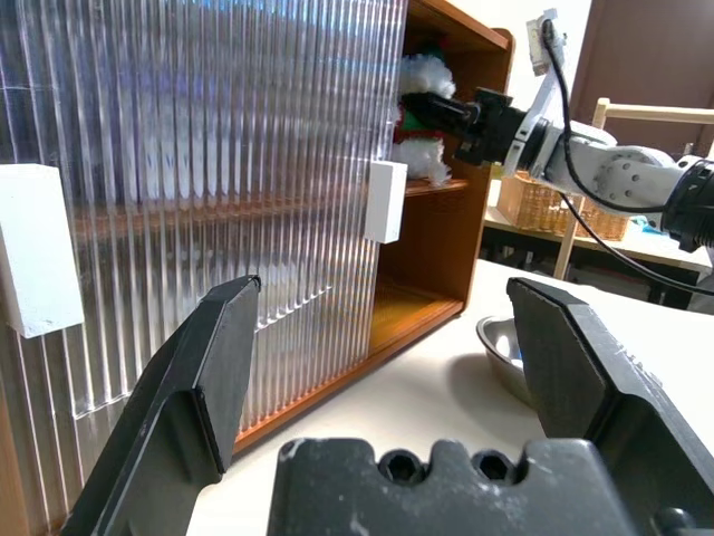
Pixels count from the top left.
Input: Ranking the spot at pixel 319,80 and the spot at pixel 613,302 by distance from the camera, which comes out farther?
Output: The spot at pixel 613,302
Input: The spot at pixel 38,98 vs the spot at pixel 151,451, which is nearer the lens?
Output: The spot at pixel 151,451
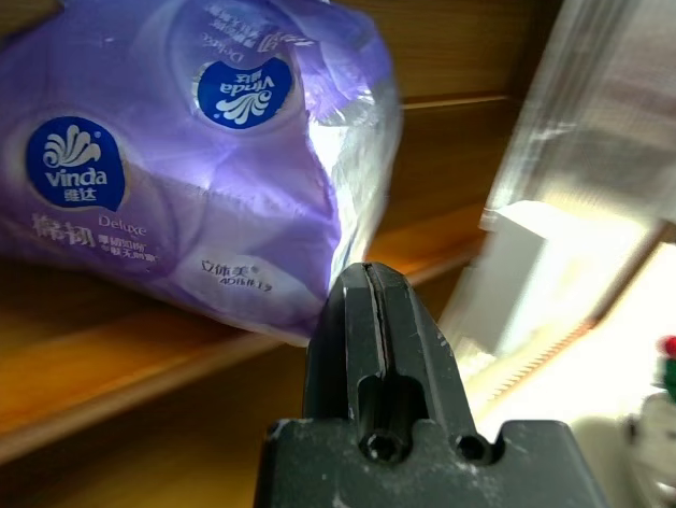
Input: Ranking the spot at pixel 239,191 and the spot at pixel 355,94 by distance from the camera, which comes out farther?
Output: The spot at pixel 355,94
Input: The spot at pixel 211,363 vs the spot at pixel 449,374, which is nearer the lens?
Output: The spot at pixel 449,374
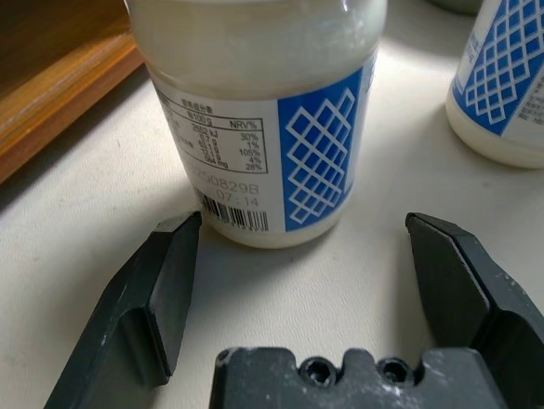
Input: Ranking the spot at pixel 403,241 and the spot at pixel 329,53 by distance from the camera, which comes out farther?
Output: The spot at pixel 403,241
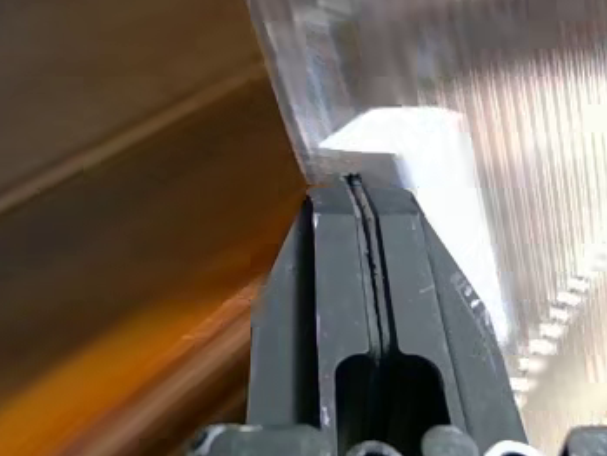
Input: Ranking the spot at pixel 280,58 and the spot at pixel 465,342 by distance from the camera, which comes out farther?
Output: The spot at pixel 280,58
